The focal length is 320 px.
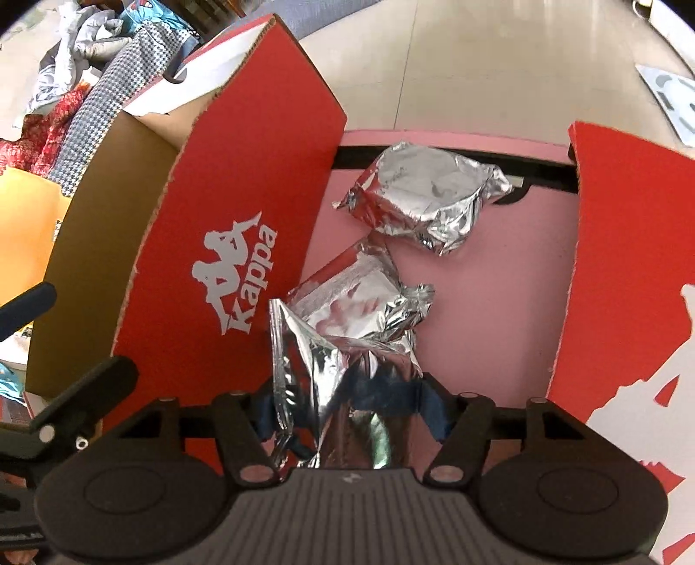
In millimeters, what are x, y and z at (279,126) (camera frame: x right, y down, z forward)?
(-43, -107, 175)

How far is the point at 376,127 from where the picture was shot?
0.570m

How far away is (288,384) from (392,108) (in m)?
0.633

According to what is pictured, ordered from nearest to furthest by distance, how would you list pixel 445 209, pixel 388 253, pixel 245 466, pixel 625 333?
1. pixel 245 466
2. pixel 625 333
3. pixel 445 209
4. pixel 388 253

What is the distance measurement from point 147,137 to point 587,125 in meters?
0.409

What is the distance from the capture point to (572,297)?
0.111 m

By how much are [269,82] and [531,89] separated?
581 mm

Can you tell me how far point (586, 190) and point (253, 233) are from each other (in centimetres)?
17.5

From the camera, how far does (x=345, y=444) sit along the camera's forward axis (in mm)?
111

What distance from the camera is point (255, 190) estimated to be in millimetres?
167

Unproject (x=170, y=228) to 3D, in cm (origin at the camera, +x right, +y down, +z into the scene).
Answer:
(-7.8, -3.1, 12.2)

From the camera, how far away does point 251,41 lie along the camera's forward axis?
0.165m

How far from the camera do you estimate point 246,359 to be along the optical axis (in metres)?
0.177

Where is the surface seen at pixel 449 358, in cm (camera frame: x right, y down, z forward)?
(5.3, 3.1, 16.7)

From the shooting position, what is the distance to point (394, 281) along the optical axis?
6.57 inches

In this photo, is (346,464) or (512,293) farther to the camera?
(512,293)

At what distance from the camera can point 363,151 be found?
0.228 m

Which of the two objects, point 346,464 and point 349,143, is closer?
point 346,464

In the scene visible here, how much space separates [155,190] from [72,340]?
7.61 inches

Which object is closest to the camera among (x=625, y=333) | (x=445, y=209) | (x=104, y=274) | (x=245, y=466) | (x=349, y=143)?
(x=245, y=466)

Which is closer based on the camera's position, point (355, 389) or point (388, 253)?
point (355, 389)

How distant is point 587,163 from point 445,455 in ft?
0.498

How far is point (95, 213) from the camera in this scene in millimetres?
249
